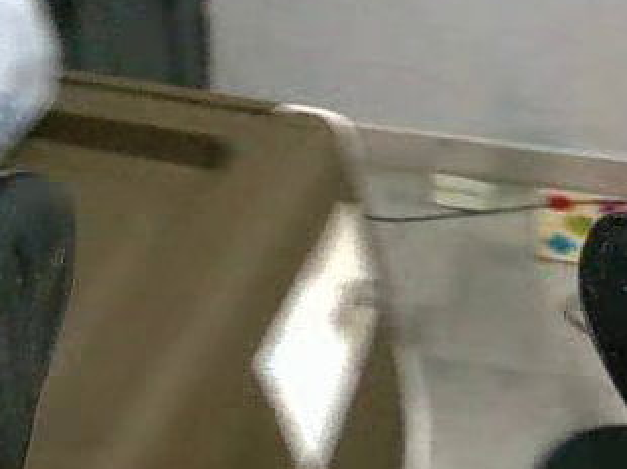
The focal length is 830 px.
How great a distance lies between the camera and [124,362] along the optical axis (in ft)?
0.826

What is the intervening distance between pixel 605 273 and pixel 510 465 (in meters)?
1.023

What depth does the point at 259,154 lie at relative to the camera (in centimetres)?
33.7

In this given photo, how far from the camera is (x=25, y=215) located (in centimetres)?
8.6

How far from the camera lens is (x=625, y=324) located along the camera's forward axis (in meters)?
0.093

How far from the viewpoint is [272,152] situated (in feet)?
1.110

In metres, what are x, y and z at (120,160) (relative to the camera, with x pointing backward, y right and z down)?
(-0.355, -0.085, -0.032)

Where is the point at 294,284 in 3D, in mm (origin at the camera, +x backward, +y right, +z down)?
(-302, -7, 18)

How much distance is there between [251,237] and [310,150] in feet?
0.198

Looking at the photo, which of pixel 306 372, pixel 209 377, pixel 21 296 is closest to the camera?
pixel 21 296

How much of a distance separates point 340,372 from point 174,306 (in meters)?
0.091

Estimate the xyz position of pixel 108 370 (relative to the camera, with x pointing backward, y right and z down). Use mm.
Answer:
(-251, -63, 42)

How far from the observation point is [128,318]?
27.1cm

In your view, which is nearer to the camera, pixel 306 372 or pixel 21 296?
pixel 21 296

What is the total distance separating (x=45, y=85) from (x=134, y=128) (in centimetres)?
4.3

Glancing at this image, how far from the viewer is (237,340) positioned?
0.266 meters

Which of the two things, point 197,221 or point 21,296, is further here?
point 197,221

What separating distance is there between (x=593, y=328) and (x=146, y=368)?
169 millimetres

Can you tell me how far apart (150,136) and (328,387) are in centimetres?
13.1

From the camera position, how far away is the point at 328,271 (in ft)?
1.077

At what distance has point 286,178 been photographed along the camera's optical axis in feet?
1.068

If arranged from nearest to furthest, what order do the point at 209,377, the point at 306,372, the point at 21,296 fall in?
the point at 21,296 < the point at 209,377 < the point at 306,372

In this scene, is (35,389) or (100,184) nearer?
(35,389)
